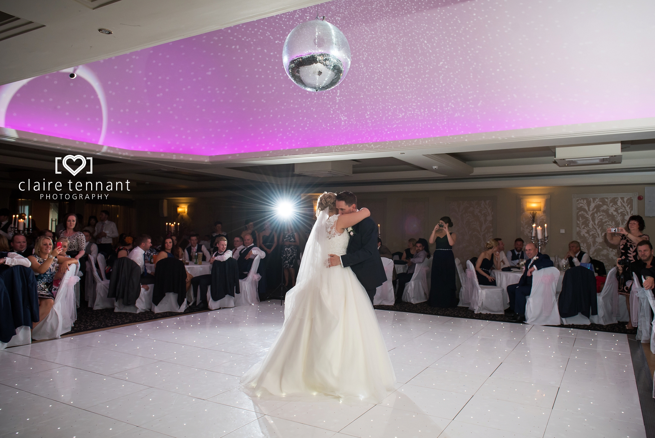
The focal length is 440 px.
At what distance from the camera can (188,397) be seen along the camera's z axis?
316cm

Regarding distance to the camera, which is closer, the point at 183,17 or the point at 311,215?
the point at 183,17

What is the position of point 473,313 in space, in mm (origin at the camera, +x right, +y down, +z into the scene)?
(2278, 1475, 6812)

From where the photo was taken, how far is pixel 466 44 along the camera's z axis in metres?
5.08

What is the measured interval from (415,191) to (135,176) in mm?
7542

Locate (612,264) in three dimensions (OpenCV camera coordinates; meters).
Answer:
(6.08, 0.97, 9.33)

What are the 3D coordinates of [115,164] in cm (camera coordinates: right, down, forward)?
(-462, -119, 951)

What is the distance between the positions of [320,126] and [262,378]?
440 cm

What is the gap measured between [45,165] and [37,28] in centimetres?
816

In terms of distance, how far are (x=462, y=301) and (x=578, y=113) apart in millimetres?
3584

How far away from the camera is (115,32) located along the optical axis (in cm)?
281

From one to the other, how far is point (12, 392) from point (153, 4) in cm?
290

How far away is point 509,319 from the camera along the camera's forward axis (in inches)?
250

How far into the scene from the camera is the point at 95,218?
30.7 ft

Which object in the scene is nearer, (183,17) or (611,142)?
(183,17)

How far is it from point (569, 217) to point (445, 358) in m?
6.91

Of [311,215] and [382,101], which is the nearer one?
[382,101]

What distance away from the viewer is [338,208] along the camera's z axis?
3479 millimetres

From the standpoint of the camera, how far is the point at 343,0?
15.9 ft

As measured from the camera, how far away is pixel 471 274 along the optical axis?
22.8 ft

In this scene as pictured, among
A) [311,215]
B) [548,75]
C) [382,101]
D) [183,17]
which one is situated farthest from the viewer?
[311,215]

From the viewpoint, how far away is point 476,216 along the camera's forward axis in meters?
10.5

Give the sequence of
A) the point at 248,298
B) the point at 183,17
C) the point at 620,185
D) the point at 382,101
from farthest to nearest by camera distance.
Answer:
the point at 620,185, the point at 248,298, the point at 382,101, the point at 183,17
